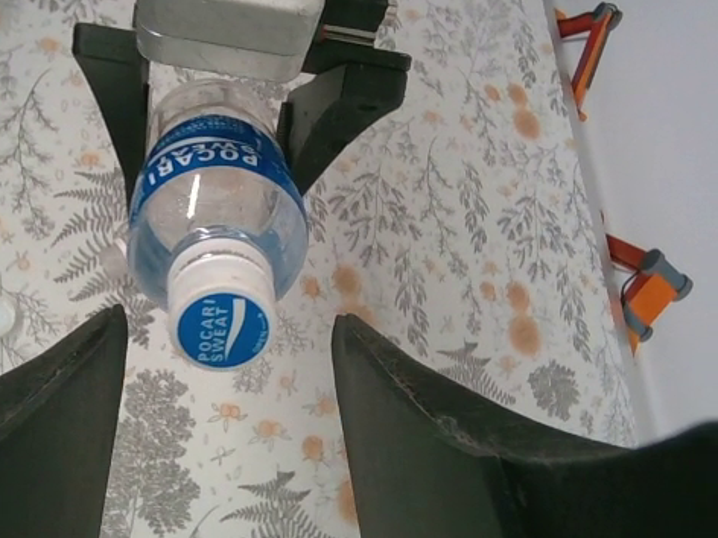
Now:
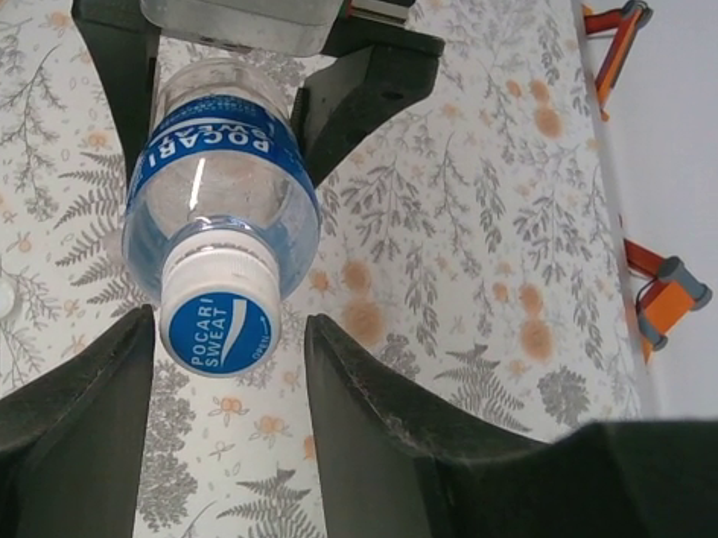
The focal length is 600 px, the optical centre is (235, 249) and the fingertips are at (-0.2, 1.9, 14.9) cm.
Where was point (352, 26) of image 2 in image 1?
[326, 48]
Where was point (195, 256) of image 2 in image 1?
[196, 263]
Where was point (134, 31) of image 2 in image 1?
[129, 63]
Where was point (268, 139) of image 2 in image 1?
[256, 153]
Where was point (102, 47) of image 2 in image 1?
[101, 79]
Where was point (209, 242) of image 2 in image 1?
[208, 250]
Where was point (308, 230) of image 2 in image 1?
[297, 235]
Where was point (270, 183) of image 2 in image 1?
[260, 193]
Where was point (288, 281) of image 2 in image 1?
[282, 283]
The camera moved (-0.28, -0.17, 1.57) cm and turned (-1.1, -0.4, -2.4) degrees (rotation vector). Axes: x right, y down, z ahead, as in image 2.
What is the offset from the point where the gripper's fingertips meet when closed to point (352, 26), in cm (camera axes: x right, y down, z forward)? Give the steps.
Same point in image 1: (326, 48)
Lens distortion: small
With the camera's turn undone = (326, 48) rotated by (1.1, 0.4, 2.4) degrees = (340, 39)
Parallax in y = 39 - 26 = 13 px
Pixels from centre = 39 - 249 = -210 px
Depth = (focal length * move down - pixels from centre * move ahead) / parallax = (600 * (-0.17) - (-210) * 1.57) / 13 = (-102 - (-329.7)) / 13 = 227.7 / 13 = 17.5 cm
Right of the camera = (x - centre x) * depth / focal length = (352 - 235) * 17.5 / 600 = 3.4 cm
Down from the camera = (y - centre y) * depth / focal length = (26 - 249) * 17.5 / 600 = -6.5 cm
Offset = (right, down, depth) - fingertips = (3.4, -6.5, 17.5) - (-0.2, 1.9, 14.9) = (3.6, -8.4, 2.6) cm
Is that point where the fingertips would close? no
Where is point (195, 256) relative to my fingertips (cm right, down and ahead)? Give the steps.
Same point in image 1: (196, 263)
Lens distortion: small
With the camera's turn undone = (196, 263) rotated by (1.1, 0.4, 2.4) degrees = (200, 250)
Parallax in y = 250 - 256 = -6 px, too small to triangulate
Estimated depth ~ 14.3 cm
Right of the camera = (x - centre x) * depth / focal length = (195 - 235) * 14.3 / 600 = -1.0 cm
Down from the camera = (y - centre y) * depth / focal length = (256 - 249) * 14.3 / 600 = 0.2 cm
Offset = (right, down, depth) - fingertips = (-1.0, 0.2, 14.3) - (-0.2, 1.9, 14.9) = (-0.8, -1.7, -0.6) cm
Is that point where the fingertips would close? maybe
